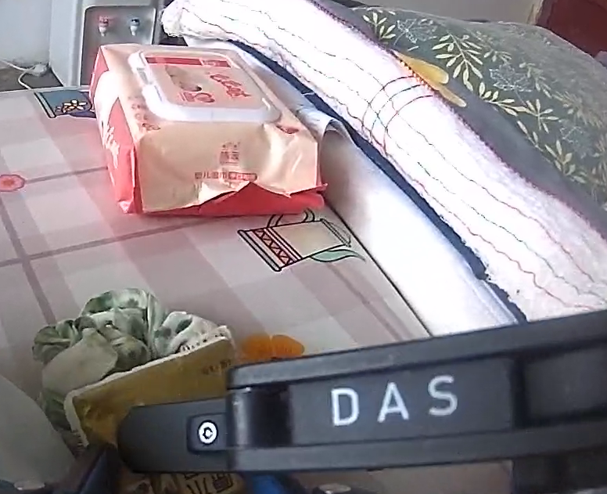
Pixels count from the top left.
[INFO] the spot at pixel (16, 58) to the spot at pixel (470, 469) depth separation: 1374 mm
[INFO] the spot at pixel (21, 52) to the spot at pixel (305, 74) depth separation: 1173 mm
[INFO] the spot at pixel (448, 25) to the spot at pixel (235, 188) depth separation: 179 mm
